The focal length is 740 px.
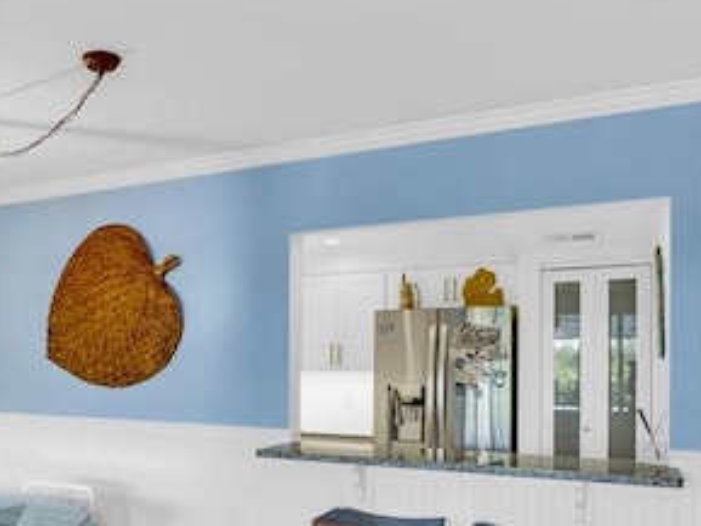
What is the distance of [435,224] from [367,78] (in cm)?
77

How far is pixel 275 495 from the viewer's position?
327cm

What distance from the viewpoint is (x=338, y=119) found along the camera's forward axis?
10.4ft

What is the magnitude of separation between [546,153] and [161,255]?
1.79 metres

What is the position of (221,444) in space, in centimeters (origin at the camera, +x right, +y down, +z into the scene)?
(-61, 87, 345)

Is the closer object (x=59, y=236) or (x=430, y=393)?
(x=59, y=236)

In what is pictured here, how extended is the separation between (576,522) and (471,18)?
182cm

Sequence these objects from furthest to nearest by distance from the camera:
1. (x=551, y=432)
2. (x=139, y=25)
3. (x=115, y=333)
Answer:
(x=551, y=432) > (x=115, y=333) > (x=139, y=25)

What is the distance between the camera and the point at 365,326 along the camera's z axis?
5854 mm

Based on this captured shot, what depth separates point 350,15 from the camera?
2.28 metres

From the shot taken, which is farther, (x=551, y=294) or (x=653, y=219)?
(x=551, y=294)

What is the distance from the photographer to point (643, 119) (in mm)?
3029

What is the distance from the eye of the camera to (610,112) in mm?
3059

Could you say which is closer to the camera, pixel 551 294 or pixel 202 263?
pixel 202 263

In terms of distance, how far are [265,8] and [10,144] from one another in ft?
5.35

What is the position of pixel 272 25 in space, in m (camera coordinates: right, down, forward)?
(-0.24, -0.69, 2.30)

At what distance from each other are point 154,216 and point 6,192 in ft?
3.38

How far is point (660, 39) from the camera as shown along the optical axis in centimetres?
259

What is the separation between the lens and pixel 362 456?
3.12 metres

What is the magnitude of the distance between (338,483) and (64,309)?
1.78 meters

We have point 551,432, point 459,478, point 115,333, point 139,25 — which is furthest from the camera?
point 551,432

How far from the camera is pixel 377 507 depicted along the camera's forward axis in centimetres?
314

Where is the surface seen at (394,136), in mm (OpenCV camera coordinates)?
(158, -513, 3311)
